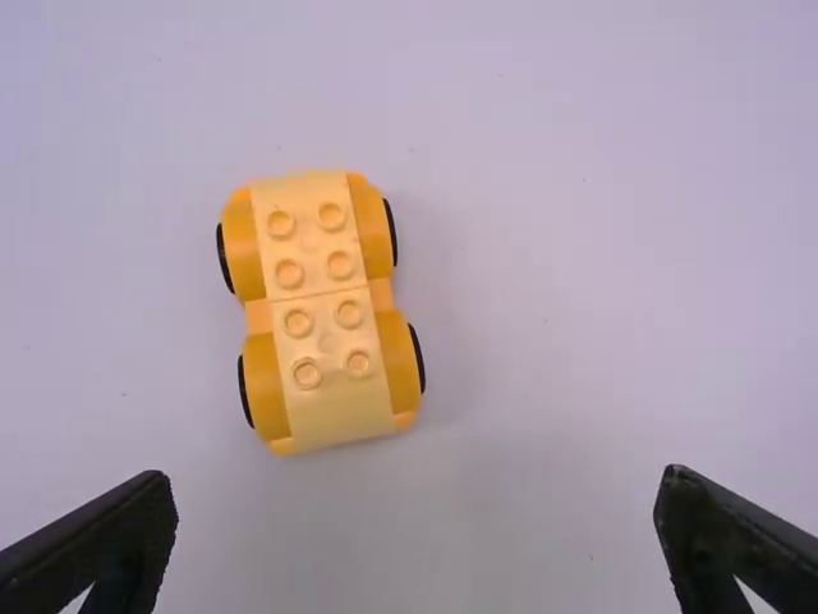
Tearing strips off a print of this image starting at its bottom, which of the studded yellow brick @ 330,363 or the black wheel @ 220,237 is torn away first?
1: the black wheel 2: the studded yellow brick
2: the studded yellow brick
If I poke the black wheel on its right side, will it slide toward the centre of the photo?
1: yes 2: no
2: no
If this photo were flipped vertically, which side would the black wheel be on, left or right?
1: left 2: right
1: left
